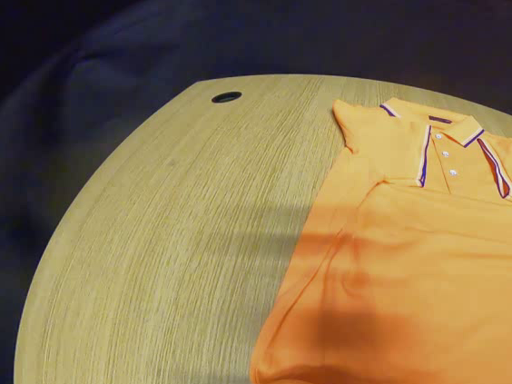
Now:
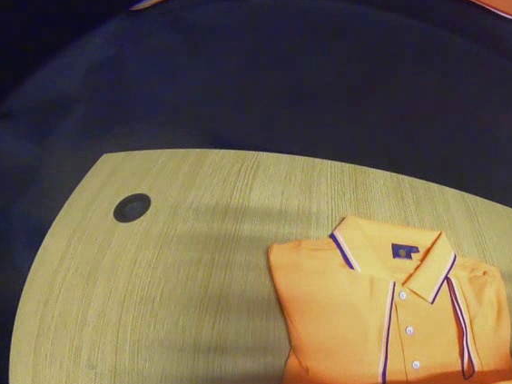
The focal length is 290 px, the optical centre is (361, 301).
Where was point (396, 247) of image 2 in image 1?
[432, 117]
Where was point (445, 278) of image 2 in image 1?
[475, 137]
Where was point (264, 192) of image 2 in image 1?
[328, 90]
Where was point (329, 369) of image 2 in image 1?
[375, 162]
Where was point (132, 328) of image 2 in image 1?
[214, 145]
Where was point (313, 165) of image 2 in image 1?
[366, 81]
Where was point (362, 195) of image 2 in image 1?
[405, 96]
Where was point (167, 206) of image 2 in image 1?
[252, 96]
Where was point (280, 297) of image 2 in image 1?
[338, 127]
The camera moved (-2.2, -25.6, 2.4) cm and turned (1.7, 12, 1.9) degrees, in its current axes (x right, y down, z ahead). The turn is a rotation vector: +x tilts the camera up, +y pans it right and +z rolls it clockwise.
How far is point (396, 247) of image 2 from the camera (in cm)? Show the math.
In image 1: (432, 117)
Lens distortion: too large to triangulate
Depth by eye ≈ 38.2 cm
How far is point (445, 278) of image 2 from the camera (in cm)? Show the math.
In image 1: (475, 137)
Lens distortion: too large to triangulate
Depth by eye ≈ 38.1 cm
